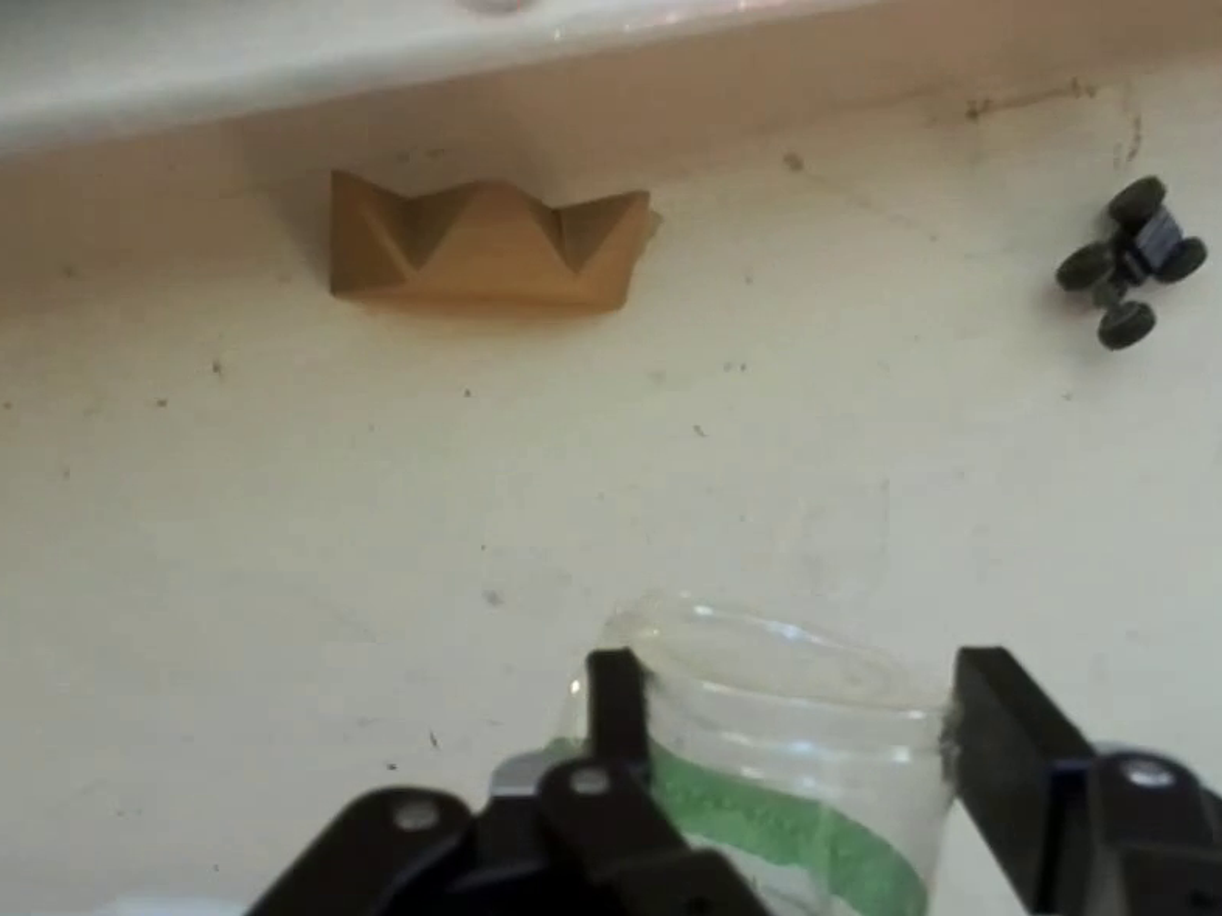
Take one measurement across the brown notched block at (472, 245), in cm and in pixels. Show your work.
Physical size ~ 6.5 cm
Opposite edges: (332, 237), (639, 255)
Size in pixels = sqrt((639 - 332)**2 + (255 - 237)**2) = 308 px
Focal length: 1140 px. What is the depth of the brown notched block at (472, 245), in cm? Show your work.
Depth = focal length * physical size / size in pixels = 1140 * 6.5 / 308 = 24.1 cm
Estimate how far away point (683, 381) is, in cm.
26.6
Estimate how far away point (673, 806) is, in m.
0.157
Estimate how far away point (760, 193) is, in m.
0.267
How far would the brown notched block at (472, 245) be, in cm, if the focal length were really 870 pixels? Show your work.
Depth = focal length * physical size / size in pixels = 870 * 6.5 / 308 = 18.4 cm
